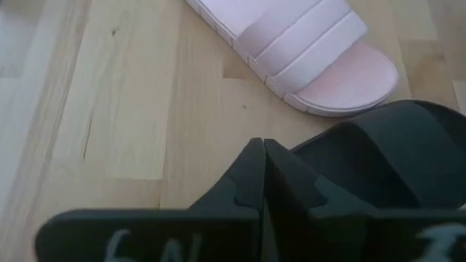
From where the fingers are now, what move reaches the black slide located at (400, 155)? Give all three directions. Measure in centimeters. Right 9.6cm, down 3.9cm, forward 6.5cm.
